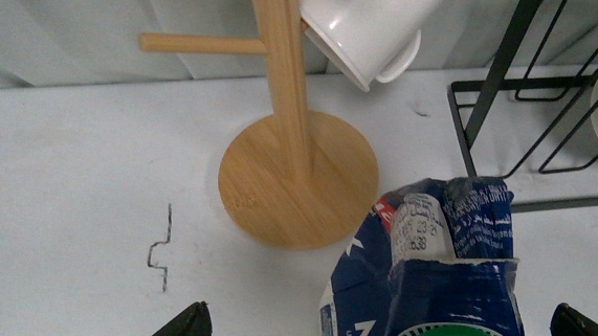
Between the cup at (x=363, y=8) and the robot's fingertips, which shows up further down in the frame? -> The robot's fingertips.
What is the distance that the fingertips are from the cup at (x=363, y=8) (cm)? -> 16.2 centimeters.
